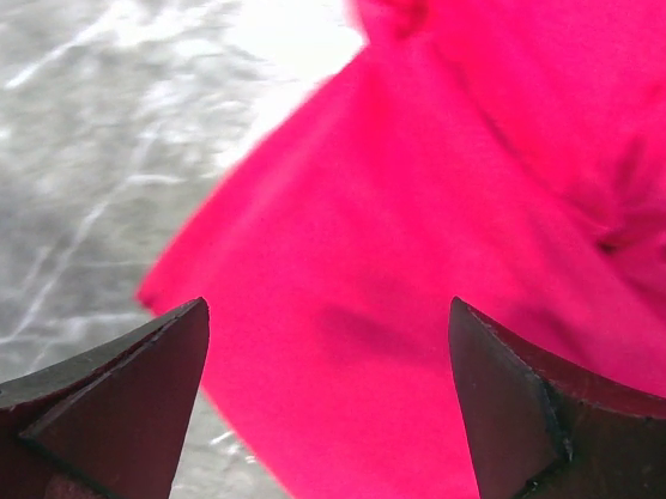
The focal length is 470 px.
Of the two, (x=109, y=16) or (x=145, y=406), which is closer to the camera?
(x=145, y=406)

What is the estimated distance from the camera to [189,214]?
227mm

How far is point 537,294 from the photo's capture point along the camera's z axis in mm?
164

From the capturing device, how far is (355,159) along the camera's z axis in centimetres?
17.8

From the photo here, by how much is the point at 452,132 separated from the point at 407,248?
0.155ft

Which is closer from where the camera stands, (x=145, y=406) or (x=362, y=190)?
(x=145, y=406)

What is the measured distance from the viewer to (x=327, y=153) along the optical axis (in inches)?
7.08

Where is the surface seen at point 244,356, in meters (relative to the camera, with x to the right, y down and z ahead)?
(-0.039, 0.048, 0.211)

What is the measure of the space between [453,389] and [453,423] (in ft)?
0.049

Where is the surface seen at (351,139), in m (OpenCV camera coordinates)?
(0.007, -0.041, 0.177)

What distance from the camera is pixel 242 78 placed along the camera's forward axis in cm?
20.6

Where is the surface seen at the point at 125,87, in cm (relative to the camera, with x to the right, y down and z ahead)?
(-9.9, -7.7, 22.4)

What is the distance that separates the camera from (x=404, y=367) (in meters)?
0.192

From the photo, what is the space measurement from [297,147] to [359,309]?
0.229 ft

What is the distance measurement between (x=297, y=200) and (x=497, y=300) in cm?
8.6

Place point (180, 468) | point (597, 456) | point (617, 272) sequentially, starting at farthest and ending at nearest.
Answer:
point (180, 468) > point (617, 272) > point (597, 456)

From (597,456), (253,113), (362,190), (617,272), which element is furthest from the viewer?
(253,113)

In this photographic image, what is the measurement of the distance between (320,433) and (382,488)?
3.5cm

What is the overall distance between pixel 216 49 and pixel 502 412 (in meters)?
0.186

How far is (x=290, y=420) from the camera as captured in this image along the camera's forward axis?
0.211 m

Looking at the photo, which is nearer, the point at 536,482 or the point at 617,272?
the point at 536,482

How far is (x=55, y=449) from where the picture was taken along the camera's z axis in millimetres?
72

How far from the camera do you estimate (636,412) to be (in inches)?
2.42
